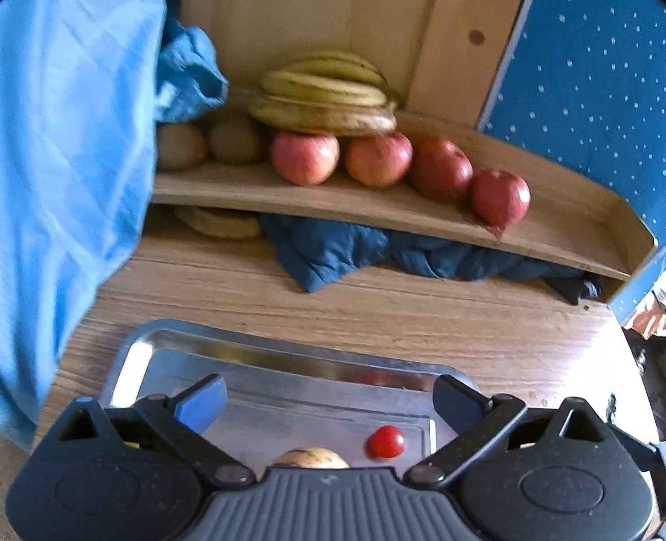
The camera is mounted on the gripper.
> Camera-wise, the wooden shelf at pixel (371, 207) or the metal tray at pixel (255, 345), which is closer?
metal tray
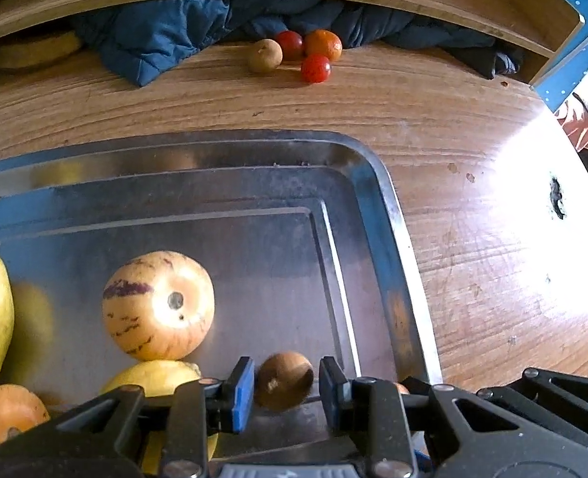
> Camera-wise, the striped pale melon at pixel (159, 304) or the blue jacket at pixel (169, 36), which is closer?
striped pale melon
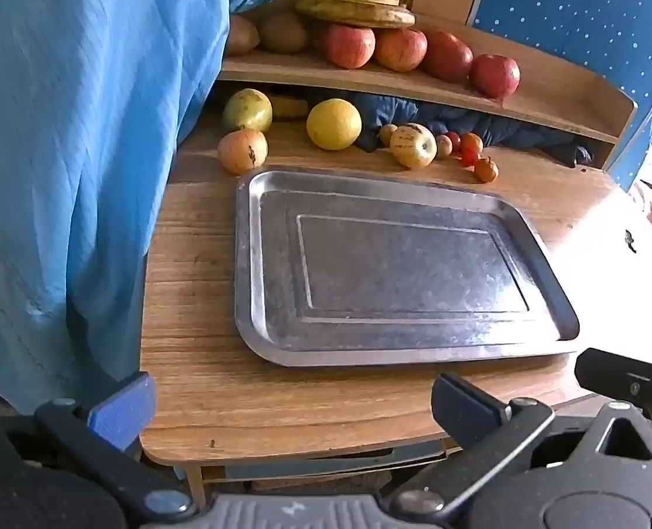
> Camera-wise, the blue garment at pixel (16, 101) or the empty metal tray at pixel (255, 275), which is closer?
blue garment
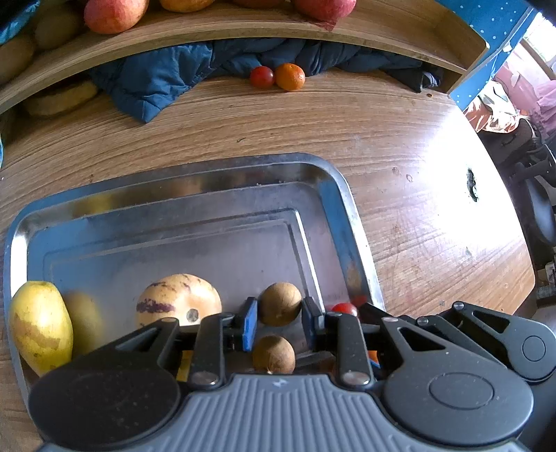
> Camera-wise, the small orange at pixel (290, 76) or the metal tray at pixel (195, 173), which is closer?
metal tray
